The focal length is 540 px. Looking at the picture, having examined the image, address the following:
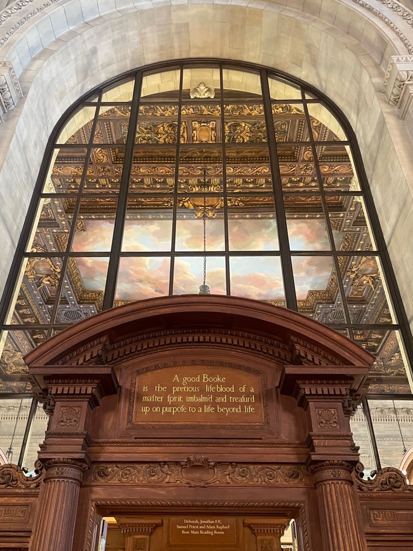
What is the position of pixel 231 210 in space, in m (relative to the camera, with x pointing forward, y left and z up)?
(7.57, -0.35, 0.91)

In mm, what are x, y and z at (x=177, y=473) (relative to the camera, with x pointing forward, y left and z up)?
(4782, 257, -1750)

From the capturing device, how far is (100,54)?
9250mm

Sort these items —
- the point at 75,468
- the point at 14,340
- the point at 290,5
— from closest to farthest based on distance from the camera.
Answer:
the point at 75,468
the point at 14,340
the point at 290,5

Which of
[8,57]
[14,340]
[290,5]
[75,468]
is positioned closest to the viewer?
[75,468]

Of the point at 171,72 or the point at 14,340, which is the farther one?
the point at 171,72

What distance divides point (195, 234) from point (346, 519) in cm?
407

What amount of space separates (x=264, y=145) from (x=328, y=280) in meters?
2.79

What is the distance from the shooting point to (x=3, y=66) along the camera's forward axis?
717 cm

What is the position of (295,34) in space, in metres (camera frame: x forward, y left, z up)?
(9.31, -1.51, 4.12)

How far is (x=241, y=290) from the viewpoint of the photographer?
21.8 ft

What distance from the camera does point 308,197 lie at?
305 inches

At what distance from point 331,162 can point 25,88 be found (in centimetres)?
462

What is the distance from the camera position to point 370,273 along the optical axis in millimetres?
6961

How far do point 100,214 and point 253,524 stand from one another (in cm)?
521

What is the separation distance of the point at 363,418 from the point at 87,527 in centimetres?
292

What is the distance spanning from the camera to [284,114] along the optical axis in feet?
29.8

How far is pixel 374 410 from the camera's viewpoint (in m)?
5.73

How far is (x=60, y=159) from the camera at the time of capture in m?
8.37

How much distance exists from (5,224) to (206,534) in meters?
4.95

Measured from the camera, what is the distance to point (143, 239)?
7313 mm

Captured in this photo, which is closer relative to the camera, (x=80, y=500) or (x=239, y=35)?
(x=80, y=500)

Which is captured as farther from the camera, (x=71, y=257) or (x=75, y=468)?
(x=71, y=257)
